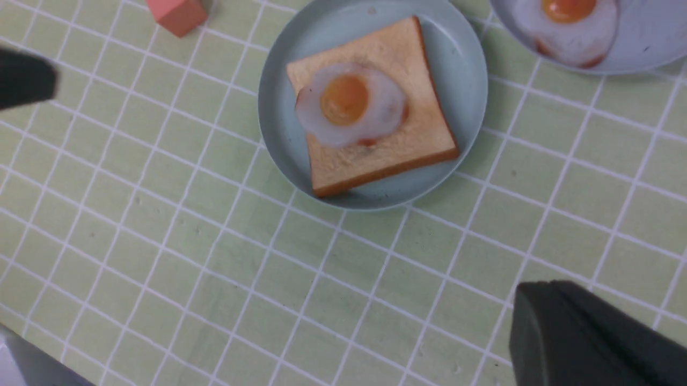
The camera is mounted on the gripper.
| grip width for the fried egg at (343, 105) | 89 millimeters |
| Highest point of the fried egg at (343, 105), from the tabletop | 30 millimeters |
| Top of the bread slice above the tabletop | 27 millimeters |
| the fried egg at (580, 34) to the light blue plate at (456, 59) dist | 91 millimeters |
